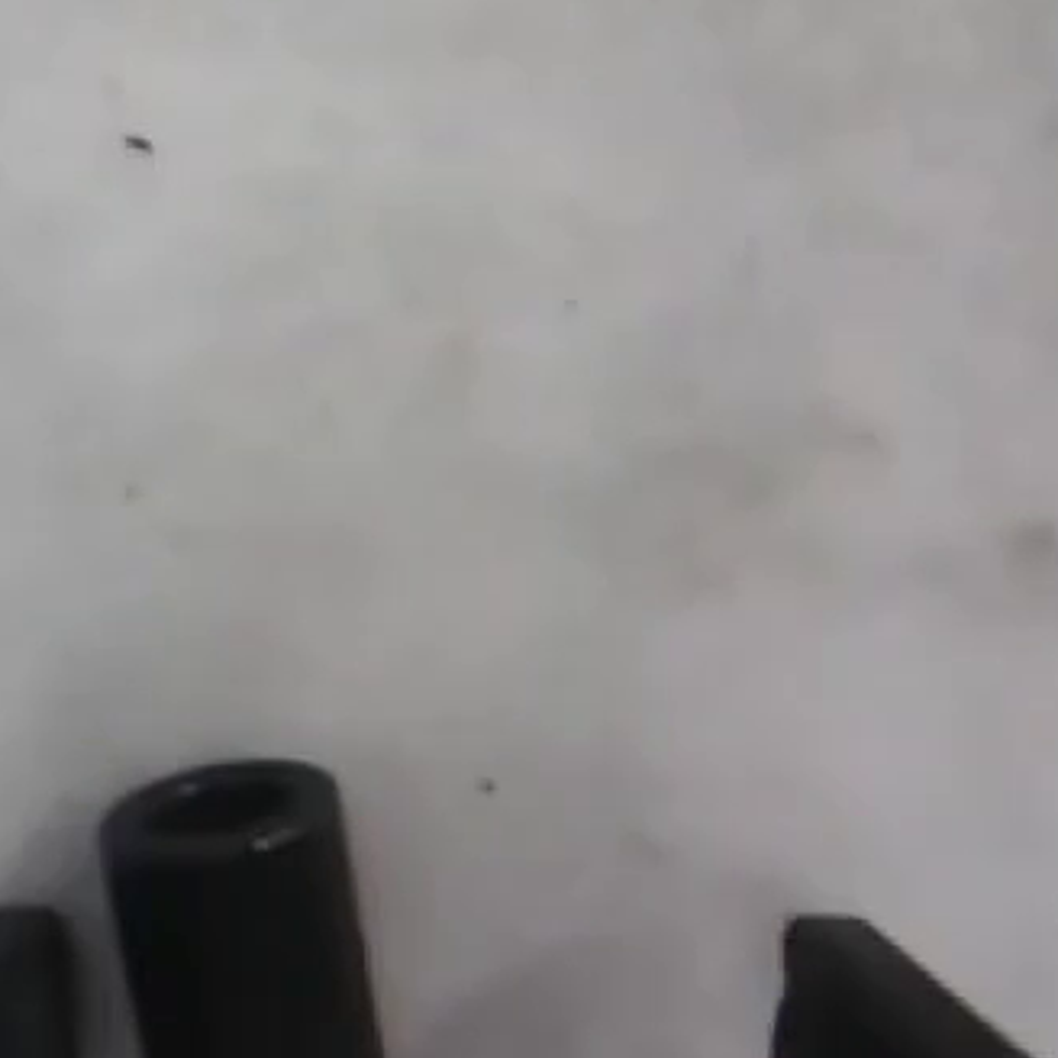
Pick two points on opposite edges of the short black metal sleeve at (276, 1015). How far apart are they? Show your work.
True size ≈ 1.6 cm
Opposite edges: (143, 1038), (372, 999)
Size in the image = √((372 - 143)² + (1038 - 999)²) = 232 px
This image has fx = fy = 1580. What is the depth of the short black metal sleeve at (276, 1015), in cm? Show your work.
Depth = focal length · true size / size in the image = 1580 · 1.6 / 232 = 10.9 cm
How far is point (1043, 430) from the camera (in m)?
0.128
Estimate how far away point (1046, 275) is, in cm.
12.5
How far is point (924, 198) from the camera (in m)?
0.122
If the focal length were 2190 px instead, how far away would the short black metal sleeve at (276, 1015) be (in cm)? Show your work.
Depth = focal length · true size / size in the image = 2190 · 1.6 / 232 = 15.1 cm
